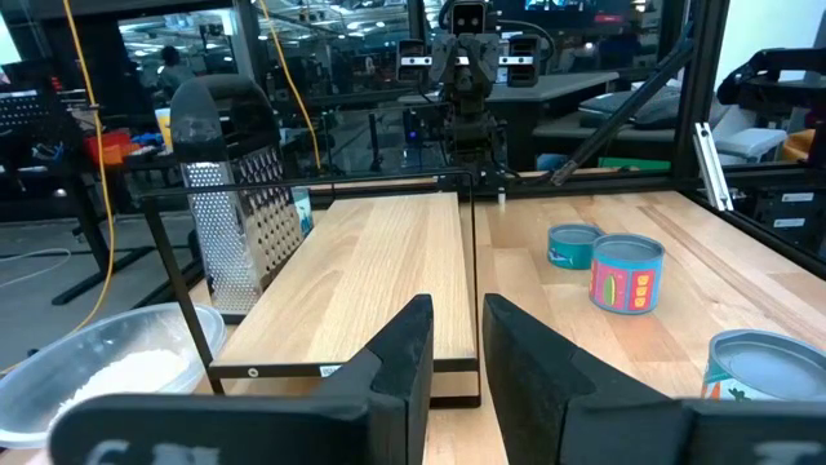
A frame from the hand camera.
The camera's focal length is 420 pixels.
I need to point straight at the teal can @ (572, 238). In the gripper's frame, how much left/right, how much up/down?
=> Right: 17.5 cm; down: 11.7 cm
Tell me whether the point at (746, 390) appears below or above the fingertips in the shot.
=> Below
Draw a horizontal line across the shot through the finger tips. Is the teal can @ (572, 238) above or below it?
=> Above
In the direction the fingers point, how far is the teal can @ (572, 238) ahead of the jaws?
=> 37.5 cm
